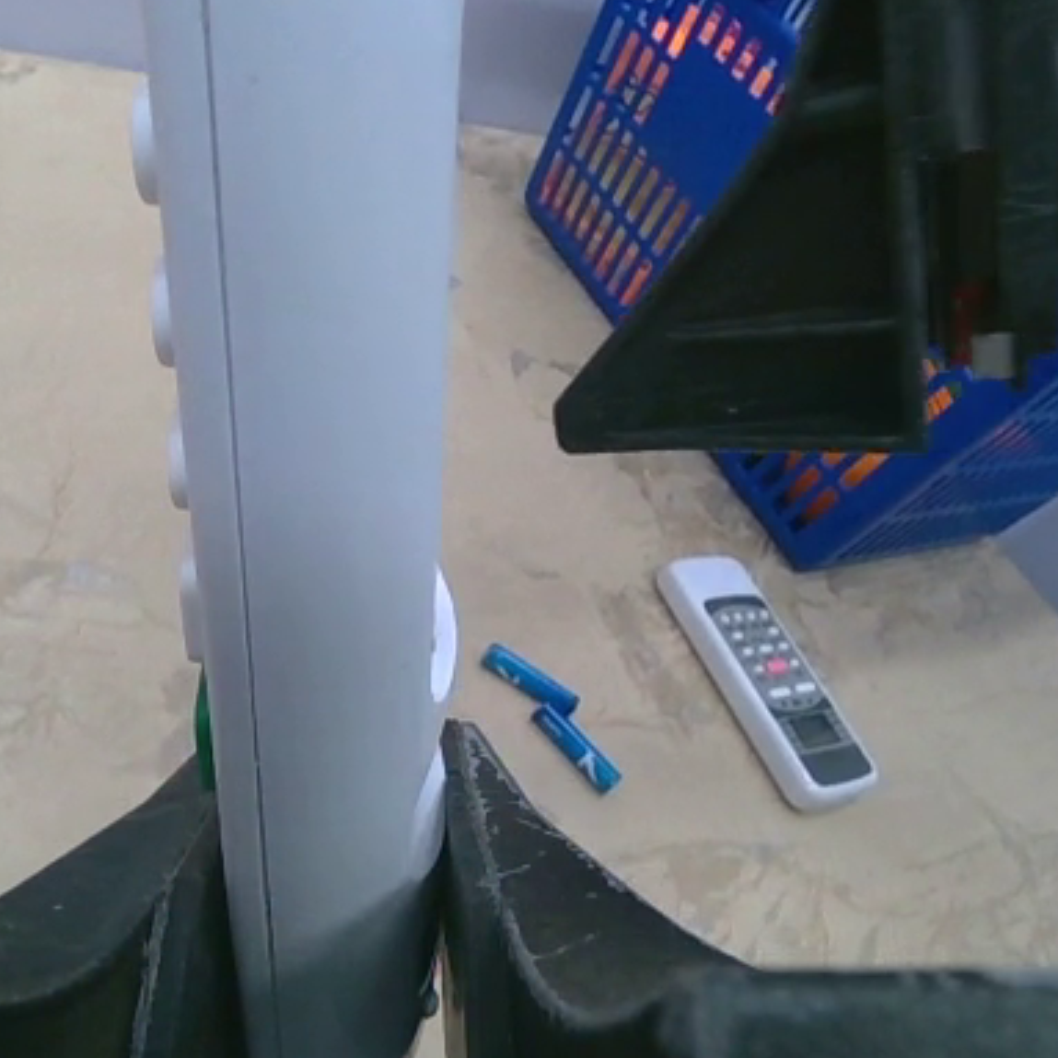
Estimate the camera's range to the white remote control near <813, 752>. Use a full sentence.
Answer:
The white remote control near <813, 752> lies at roughly 479 mm from the camera.
